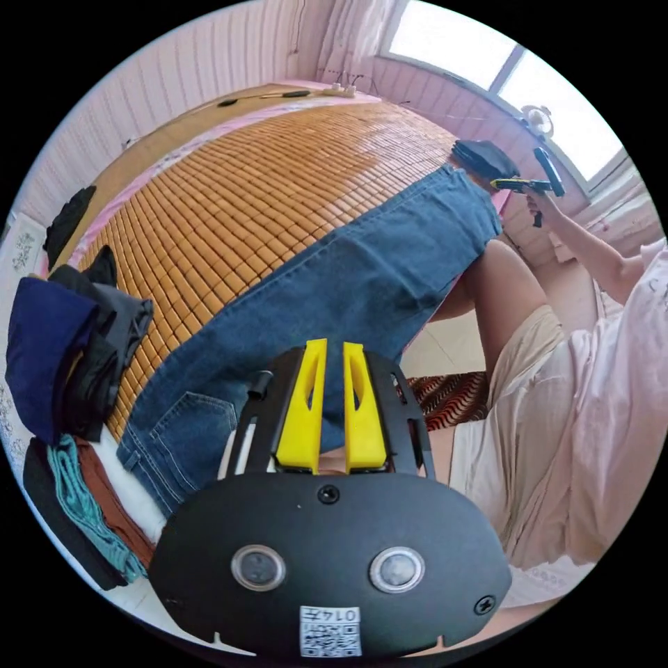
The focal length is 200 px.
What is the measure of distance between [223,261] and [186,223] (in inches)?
7.56

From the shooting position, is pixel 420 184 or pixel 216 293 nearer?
pixel 216 293

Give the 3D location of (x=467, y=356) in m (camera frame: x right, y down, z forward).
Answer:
(0.796, 0.095, 1.034)

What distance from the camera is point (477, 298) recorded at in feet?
1.555

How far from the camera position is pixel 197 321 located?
0.992 feet

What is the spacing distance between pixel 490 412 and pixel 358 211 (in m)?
0.515

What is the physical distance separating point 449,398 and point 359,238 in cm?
48.8

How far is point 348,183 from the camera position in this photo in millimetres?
414

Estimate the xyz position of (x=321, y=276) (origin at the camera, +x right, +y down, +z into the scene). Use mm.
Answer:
(-25, -112, 330)

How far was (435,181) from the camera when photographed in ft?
1.470

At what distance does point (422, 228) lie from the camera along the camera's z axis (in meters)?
0.391

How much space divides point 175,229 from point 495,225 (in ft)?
3.137

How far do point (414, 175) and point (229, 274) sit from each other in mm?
621

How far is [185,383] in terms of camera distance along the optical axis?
0.854 ft

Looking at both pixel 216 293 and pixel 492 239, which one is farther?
pixel 492 239

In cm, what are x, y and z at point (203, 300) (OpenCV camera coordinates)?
(-24.6, -7.5, 31.0)

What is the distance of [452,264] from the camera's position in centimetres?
38.7

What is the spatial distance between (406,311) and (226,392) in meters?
0.338

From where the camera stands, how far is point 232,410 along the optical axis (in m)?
0.266

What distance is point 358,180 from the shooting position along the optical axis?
421 millimetres
